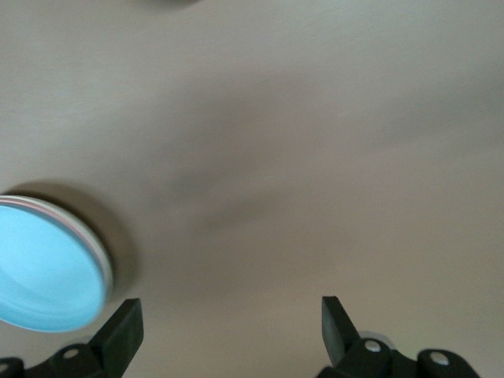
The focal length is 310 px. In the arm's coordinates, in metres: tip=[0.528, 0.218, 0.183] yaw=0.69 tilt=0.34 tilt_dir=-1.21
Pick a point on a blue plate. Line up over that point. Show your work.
Blue plate: at (43, 272)
Spot straight below the gripper: (261, 175)
Offset right in the picture ≈ -0.268 m
Offset up in the picture ≈ -0.127 m
Picture right, in the arm's axes = (cos(yaw), sin(yaw)) = (cos(0.69), sin(0.69)) = (0.771, 0.637)
Picture up, in the arm's axes = (-sin(yaw), cos(yaw)) = (-0.637, 0.771)
Move = offset right · picture right + offset up · picture up = -0.268 · (0.771, 0.637) + (-0.127) · (-0.637, 0.771) = (-0.126, -0.269) m
Target = tip + move = (0.528, 0.218) + (-0.126, -0.269) = (0.402, -0.051) m
Length of the move = √((-0.126)² + (-0.269)²) = 0.297 m
Lined up to begin with (within 0.02 m)? 0.297 ≥ 0.02, so no
